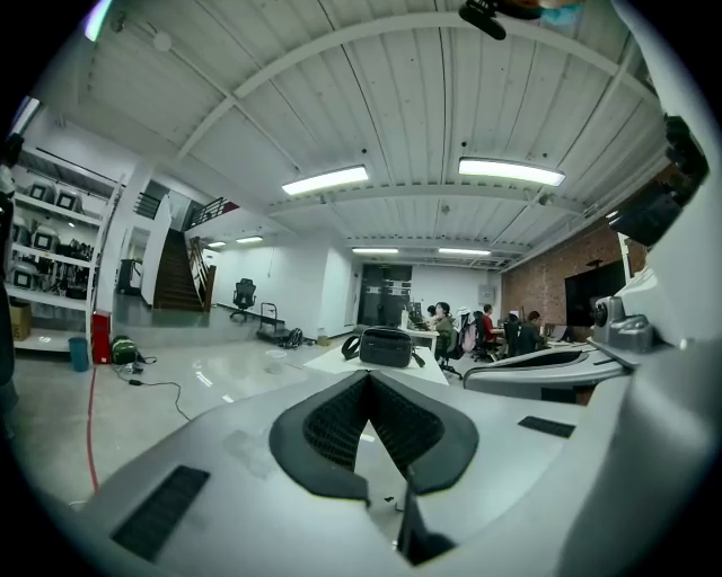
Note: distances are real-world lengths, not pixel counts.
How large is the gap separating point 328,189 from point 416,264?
10.831ft

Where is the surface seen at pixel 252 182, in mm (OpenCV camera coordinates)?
(-1890, -1808, 2282)

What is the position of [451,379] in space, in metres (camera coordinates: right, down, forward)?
(1.367, 1.418, 2.297)

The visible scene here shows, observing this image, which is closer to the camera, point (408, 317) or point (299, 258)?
point (408, 317)

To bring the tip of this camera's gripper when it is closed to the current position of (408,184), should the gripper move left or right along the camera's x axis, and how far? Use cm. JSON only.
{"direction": "right", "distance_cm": 64.2}

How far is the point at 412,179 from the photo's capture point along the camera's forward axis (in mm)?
2098

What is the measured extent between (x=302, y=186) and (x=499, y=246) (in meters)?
4.213

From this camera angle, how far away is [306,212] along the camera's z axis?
327.4cm

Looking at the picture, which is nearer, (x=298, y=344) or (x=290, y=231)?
(x=298, y=344)

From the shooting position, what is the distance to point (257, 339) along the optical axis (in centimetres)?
305.5

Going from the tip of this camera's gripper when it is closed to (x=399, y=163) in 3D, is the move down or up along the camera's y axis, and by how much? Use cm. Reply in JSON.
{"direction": "up", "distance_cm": 164.2}

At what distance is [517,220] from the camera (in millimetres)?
2192

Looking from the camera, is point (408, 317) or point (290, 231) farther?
point (290, 231)

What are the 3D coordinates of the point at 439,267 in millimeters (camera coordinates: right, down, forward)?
(2222, -624, 4757)

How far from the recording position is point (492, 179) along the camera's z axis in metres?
1.691

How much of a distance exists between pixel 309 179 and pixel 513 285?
5.137 meters

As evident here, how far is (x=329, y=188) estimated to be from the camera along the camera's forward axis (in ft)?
8.204

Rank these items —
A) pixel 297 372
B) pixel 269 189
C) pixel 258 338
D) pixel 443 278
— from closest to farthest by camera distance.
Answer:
pixel 297 372, pixel 269 189, pixel 258 338, pixel 443 278

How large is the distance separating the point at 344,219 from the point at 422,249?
7.720 ft

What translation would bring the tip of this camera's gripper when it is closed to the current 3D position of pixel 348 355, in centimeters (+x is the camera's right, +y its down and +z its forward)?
(-8.5, 26.9, 67.1)

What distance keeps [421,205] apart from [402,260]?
89.65 inches

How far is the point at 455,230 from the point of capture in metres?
3.281

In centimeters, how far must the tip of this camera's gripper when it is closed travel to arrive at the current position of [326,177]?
213.4

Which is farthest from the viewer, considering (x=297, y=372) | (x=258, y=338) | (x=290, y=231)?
(x=290, y=231)

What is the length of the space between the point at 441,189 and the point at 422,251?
2.604m

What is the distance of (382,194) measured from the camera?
2311 mm

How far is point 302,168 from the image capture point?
6.697ft
